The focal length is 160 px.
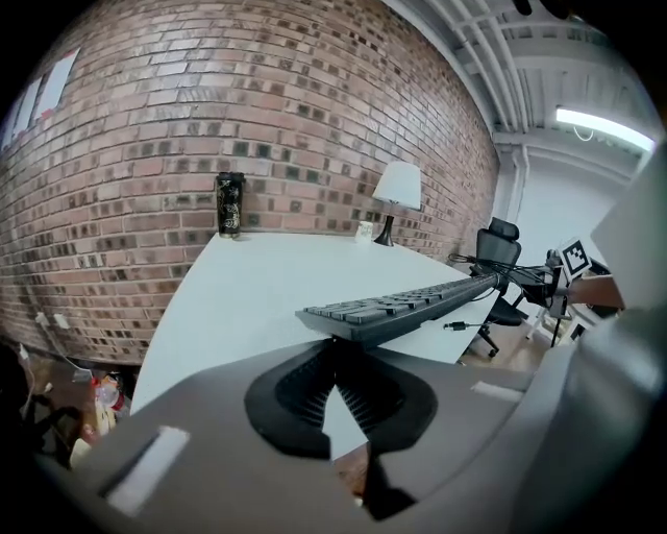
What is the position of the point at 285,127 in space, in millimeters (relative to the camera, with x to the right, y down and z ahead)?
(-164, -478, 431)

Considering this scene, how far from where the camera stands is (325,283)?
0.915ft

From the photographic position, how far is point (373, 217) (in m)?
0.767

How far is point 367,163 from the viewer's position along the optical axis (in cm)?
62.8

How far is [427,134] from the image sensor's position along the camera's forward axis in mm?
714

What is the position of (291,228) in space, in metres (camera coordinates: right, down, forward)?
(-0.161, -0.142, 0.597)

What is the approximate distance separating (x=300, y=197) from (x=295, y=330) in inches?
20.60

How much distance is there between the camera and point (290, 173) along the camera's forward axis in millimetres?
511

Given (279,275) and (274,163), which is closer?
(279,275)

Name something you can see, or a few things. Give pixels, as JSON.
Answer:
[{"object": "keyboard", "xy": [408, 308]}]

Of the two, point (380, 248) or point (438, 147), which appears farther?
point (438, 147)

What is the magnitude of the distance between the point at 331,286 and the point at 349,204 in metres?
0.511

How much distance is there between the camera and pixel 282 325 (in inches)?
6.66

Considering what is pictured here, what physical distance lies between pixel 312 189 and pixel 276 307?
1.682 ft

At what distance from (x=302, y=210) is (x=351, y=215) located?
9.23 inches

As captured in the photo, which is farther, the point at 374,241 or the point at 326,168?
the point at 374,241

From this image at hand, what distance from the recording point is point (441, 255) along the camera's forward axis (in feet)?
4.341

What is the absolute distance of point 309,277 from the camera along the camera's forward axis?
0.287 meters
